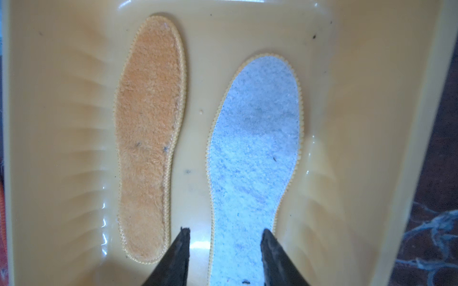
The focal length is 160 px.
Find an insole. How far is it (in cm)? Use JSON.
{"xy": [255, 139], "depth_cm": 14.2}
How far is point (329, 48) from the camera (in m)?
0.127
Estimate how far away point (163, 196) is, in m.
0.167
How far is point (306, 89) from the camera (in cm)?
13.5
